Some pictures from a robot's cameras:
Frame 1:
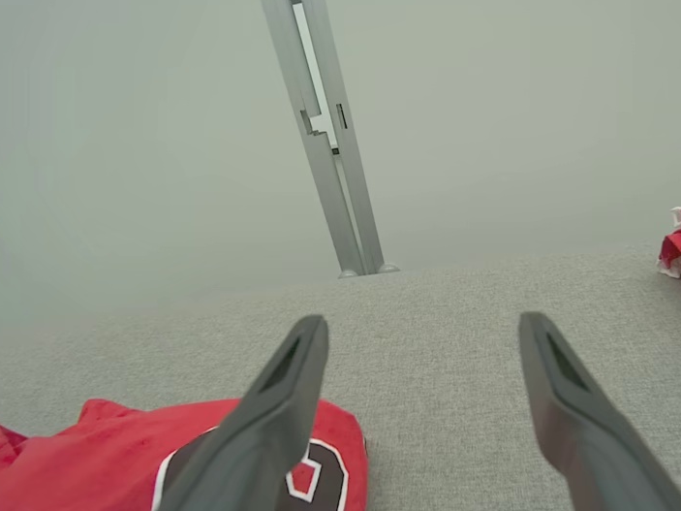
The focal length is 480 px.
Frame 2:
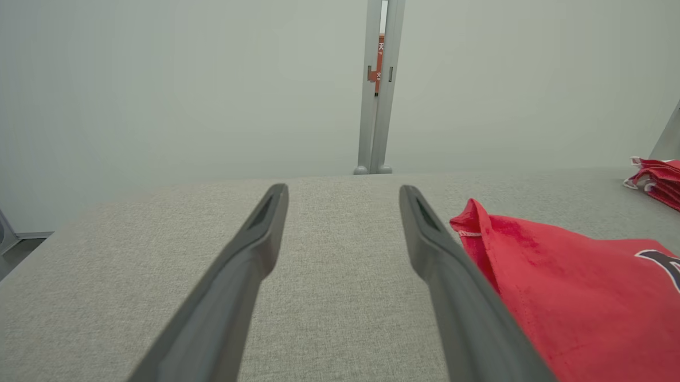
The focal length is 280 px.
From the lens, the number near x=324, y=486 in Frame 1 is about 20cm away.
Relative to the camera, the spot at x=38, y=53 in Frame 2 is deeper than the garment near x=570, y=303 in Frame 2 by 34cm.
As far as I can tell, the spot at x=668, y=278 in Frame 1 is 34cm from the camera.
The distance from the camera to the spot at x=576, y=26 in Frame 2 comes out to 66cm.
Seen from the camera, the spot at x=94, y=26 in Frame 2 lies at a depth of 52cm.
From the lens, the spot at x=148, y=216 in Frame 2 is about 35cm away.
